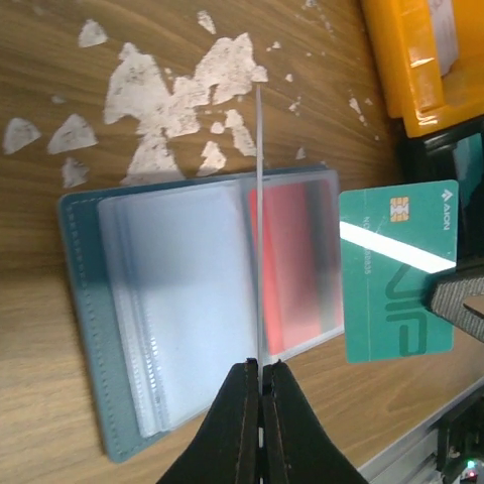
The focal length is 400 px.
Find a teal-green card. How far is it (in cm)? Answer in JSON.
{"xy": [397, 229], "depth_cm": 17.5}
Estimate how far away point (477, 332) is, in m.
0.182
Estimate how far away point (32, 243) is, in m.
0.132
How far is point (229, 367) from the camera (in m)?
0.179
